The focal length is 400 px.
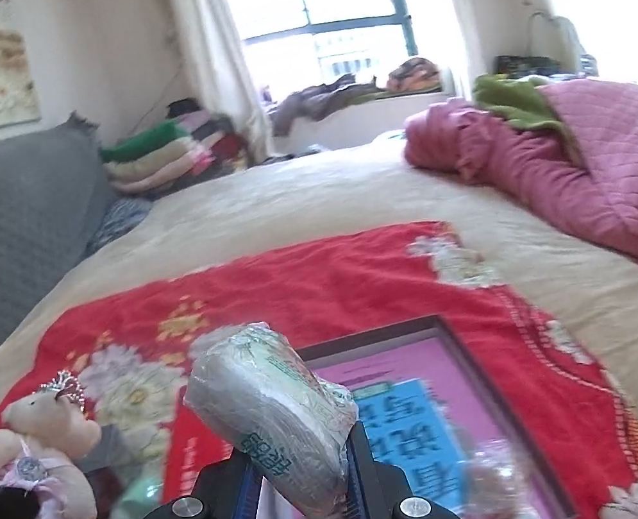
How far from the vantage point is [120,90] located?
252.6 centimetres

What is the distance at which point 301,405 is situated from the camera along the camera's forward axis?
0.098 m

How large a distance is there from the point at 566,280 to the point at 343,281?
0.362 m

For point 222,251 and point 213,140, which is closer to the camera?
point 222,251

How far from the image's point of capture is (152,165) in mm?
1890

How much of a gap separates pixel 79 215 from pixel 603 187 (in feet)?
5.726

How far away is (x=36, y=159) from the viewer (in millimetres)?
1258

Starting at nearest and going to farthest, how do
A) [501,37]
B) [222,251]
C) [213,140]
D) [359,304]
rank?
[359,304] < [222,251] < [213,140] < [501,37]

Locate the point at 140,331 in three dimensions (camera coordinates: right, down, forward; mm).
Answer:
(-320, 120, 654)

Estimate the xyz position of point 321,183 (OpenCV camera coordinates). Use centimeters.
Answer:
(1.0, -26.2, 134.3)

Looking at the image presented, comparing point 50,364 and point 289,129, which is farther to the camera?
point 289,129

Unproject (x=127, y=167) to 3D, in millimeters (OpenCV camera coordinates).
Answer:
(-980, -513, 1870)

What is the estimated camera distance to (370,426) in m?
0.365

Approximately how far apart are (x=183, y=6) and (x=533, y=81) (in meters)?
2.353

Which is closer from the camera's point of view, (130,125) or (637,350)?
(637,350)

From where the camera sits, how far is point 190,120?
237.4 cm

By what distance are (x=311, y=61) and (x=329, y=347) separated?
11.401 feet

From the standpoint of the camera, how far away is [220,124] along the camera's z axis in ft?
8.503

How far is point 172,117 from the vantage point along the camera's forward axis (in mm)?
2599

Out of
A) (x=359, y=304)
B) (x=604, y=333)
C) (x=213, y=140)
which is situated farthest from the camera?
(x=213, y=140)

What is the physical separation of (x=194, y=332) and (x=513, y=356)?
47.5 centimetres

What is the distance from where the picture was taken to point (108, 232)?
4.757ft

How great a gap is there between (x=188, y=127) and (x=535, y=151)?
2.021m
